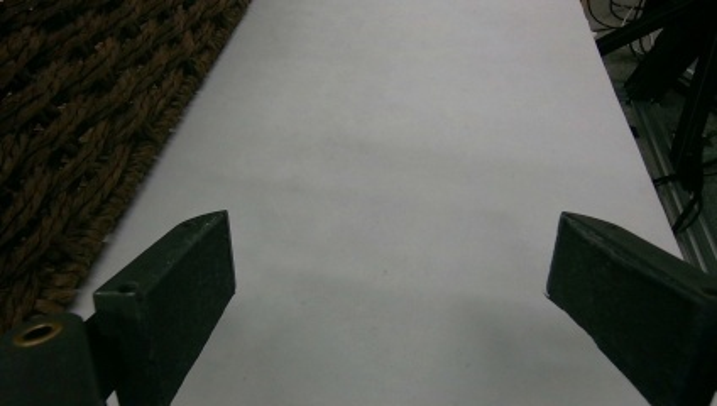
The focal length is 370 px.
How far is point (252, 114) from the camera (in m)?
0.16
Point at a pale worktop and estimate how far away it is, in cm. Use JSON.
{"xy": [405, 127], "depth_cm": 15.7}
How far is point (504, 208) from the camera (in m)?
0.13
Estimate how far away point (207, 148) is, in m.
0.15
